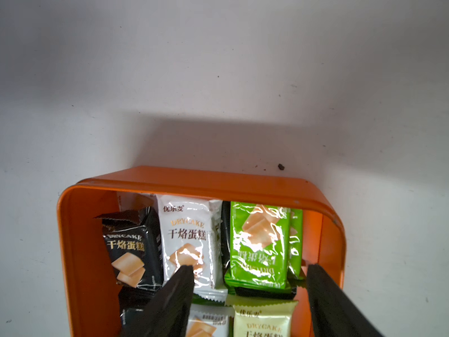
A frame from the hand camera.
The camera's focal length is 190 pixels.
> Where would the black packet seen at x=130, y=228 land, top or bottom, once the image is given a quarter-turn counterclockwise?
bottom
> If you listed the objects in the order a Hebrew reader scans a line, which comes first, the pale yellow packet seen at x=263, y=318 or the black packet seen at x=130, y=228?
the pale yellow packet
